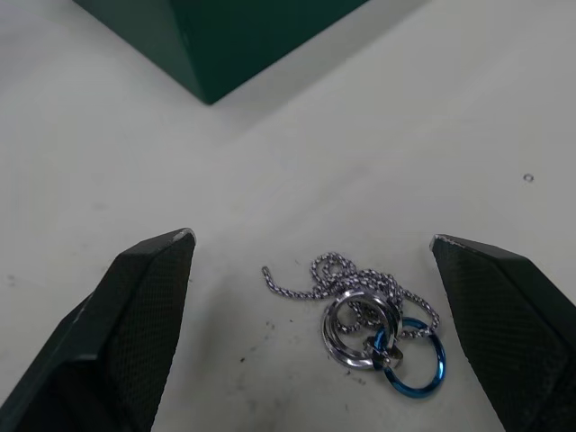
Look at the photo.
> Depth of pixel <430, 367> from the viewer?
94mm.
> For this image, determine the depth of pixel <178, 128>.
154mm.
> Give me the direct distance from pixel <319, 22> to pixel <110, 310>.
168mm.
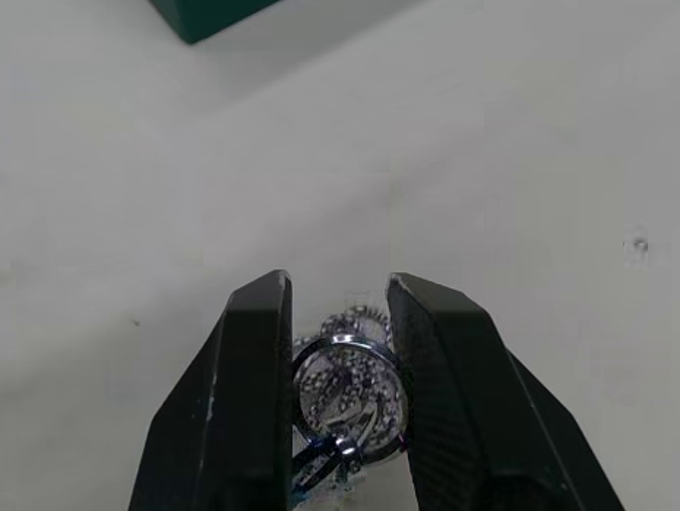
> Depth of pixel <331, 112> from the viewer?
154mm.
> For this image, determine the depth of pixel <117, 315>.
125mm.
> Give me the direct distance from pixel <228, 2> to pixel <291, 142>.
47mm.
